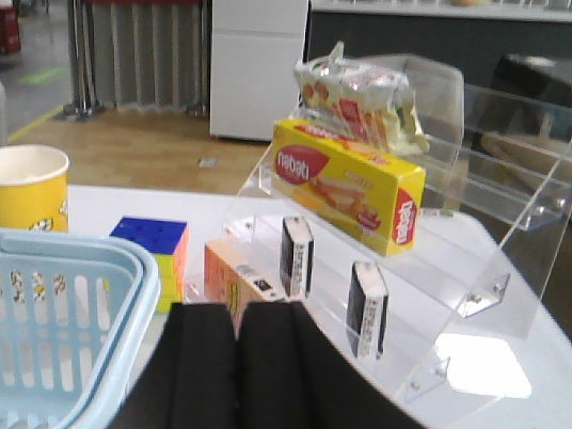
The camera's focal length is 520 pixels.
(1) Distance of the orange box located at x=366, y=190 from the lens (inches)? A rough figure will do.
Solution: 20in
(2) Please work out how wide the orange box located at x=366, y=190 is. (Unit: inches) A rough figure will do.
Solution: 4in
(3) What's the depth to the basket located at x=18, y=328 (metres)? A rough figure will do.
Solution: 0.48m
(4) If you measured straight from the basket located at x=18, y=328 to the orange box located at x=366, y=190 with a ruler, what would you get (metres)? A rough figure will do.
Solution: 0.35m
